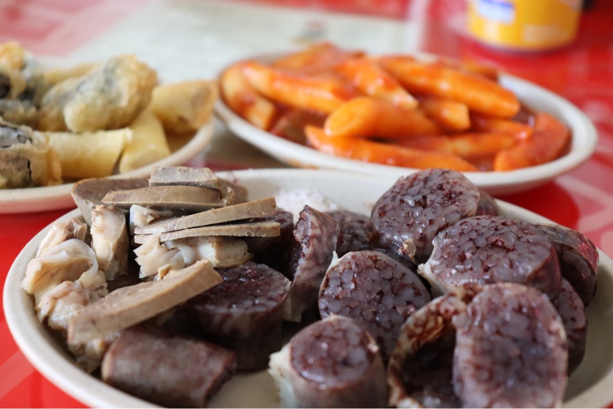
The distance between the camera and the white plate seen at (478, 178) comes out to 18.4 in.
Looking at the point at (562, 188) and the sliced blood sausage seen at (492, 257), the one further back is the point at (562, 188).
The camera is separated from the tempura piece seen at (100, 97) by 19.0 in.
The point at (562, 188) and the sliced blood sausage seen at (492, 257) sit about 7.9 in from each other.
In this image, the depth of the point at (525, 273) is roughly 13.4 in.
